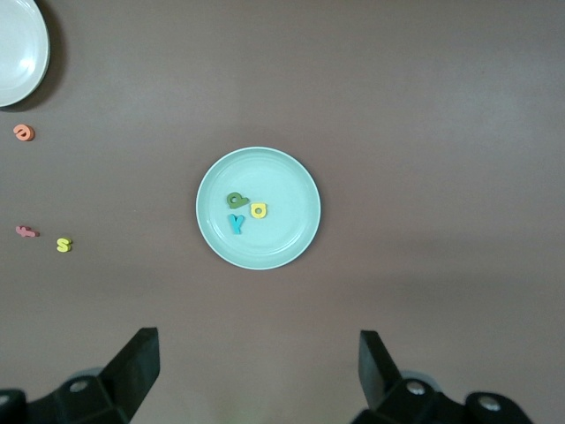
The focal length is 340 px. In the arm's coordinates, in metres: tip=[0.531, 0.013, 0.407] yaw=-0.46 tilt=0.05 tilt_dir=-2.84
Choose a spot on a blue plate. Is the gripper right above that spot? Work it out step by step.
Blue plate: at (267, 177)
Spot straight below the gripper: (284, 212)
Error right in the picture ≈ -0.027 m
Error up in the picture ≈ 0.058 m
Picture right, in the arm's axes = (cos(yaw), sin(yaw)) = (cos(-0.46), sin(-0.46)) = (0.896, -0.444)
Picture up, in the arm's axes = (-sin(yaw), cos(yaw)) = (0.444, 0.896)
Move = error right · picture right + error up · picture up = -0.027 · (0.896, -0.444) + 0.058 · (0.444, 0.896) = (0.002, 0.064) m
New position = tip + move = (0.531, 0.013) + (0.002, 0.064) = (0.533, 0.077) m
Distance to move = √(0.002² + 0.064²) = 0.064 m
Lined up (within 0.02 m)? 0.064 ≥ 0.02, so no
